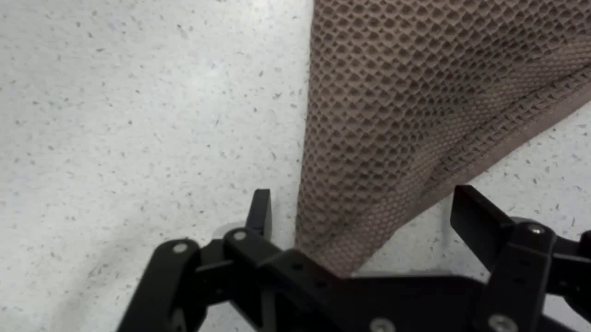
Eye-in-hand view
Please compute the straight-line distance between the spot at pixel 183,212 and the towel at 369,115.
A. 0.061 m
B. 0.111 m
B.
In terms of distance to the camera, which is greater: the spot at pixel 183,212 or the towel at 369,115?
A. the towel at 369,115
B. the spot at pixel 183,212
B.
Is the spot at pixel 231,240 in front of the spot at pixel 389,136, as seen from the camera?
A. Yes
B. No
A.
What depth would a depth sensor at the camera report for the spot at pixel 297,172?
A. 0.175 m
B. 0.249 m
A.
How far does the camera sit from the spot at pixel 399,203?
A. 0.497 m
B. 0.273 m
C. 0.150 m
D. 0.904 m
C.
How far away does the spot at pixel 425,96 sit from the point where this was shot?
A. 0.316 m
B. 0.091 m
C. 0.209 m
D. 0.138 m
D.
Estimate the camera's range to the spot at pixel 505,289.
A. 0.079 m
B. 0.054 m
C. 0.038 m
A.
